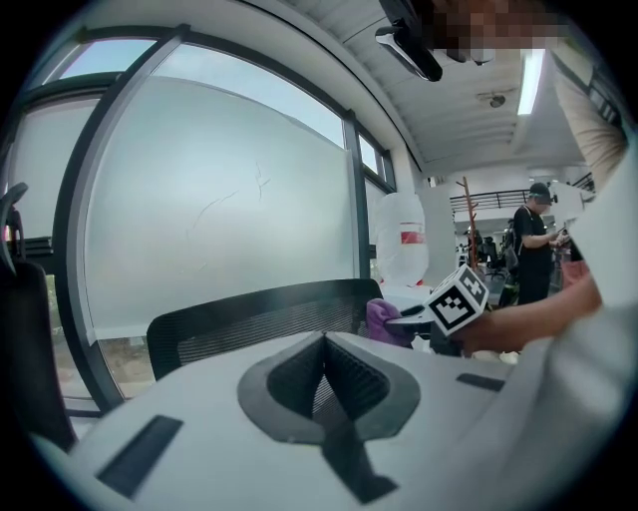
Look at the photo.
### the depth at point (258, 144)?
719mm

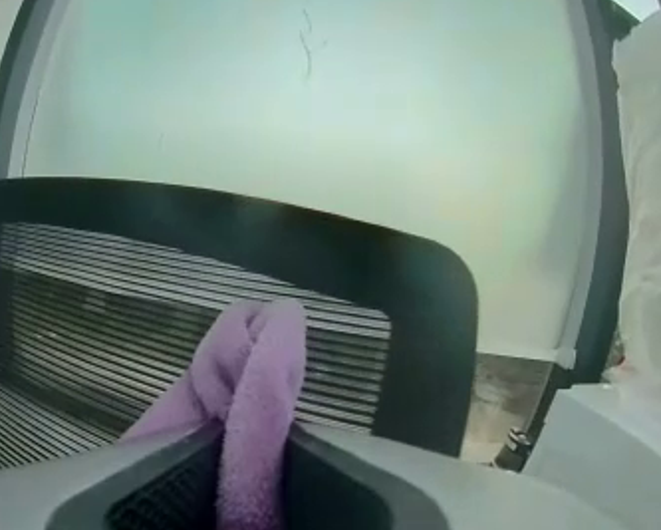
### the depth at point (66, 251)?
172mm

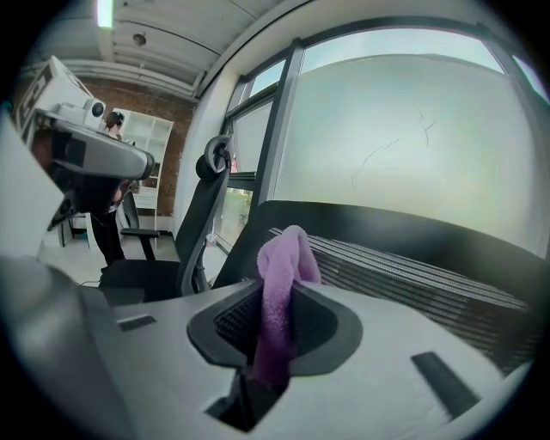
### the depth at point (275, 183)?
881mm

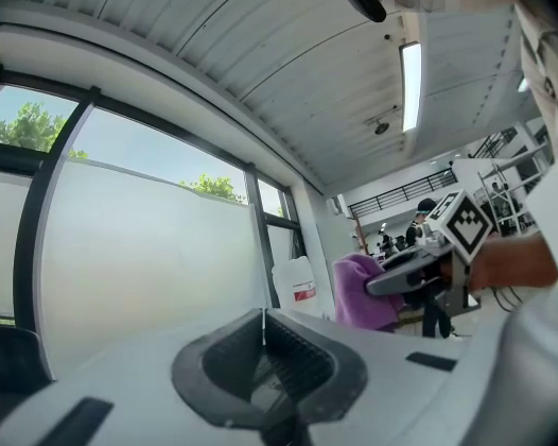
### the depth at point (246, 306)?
1280mm

